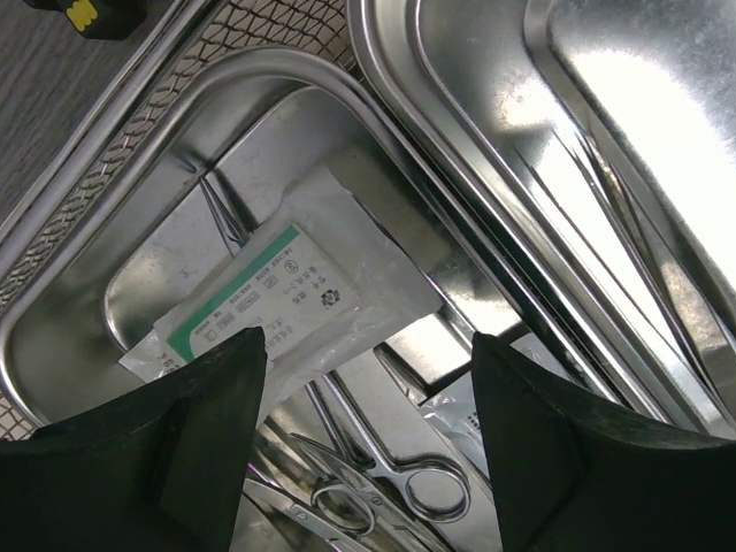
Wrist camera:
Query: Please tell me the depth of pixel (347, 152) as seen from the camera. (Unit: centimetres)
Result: The distance between the lens and pixel (347, 152) is 16 centimeters.
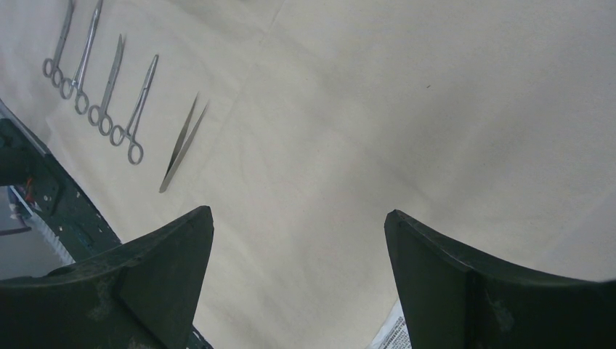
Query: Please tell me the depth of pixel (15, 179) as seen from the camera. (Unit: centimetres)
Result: The distance between the lens and pixel (15, 179) is 50 centimeters.
